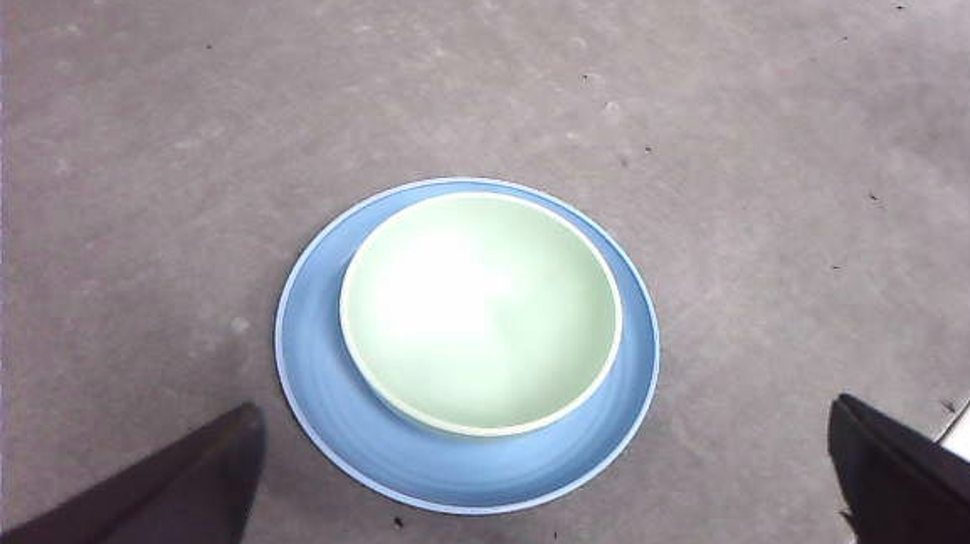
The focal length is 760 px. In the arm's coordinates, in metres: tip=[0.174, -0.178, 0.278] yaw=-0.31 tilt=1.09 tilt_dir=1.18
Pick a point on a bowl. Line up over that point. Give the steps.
Bowl: at (481, 313)
Spot straight below the gripper: below the image
Gap right in the image: about -0.007 m
Gap up in the image: about 0.194 m
Image right, in the arm's axes = (cos(yaw), sin(yaw)) = (cos(-0.31), sin(-0.31)) = (0.952, -0.305)
Image up, in the arm's axes = (-sin(yaw), cos(yaw)) = (0.305, 0.952)
Move = gap right * image right + gap up * image up = -0.007 * (0.952, -0.305) + 0.194 * (0.305, 0.952) = (0.053, 0.187) m
Target = tip + move = (0.174, -0.178) + (0.053, 0.187) = (0.227, 0.009) m
Length of the move = sqrt(0.053^2 + 0.187^2) = 0.194 m
Lined up before moving (within 0.02 m)? 0.194 >= 0.02, so no
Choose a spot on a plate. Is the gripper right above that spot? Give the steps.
Plate: at (626, 378)
Spot straight below the gripper: below the image
Gap right in the image: about 0.074 m
Gap up in the image: about 0.157 m
Image right, in the arm's axes = (cos(yaw), sin(yaw)) = (cos(-0.31), sin(-0.31)) = (0.952, -0.305)
Image up, in the arm's axes = (-sin(yaw), cos(yaw)) = (0.305, 0.952)
Move = gap right * image right + gap up * image up = 0.074 * (0.952, -0.305) + 0.157 * (0.305, 0.952) = (0.118, 0.127) m
Target = tip + move = (0.174, -0.178) + (0.118, 0.127) = (0.292, -0.051) m
Length of the move = sqrt(0.118^2 + 0.127^2) = 0.173 m
Lined up (within 0.02 m)? 0.173 >= 0.02, so no
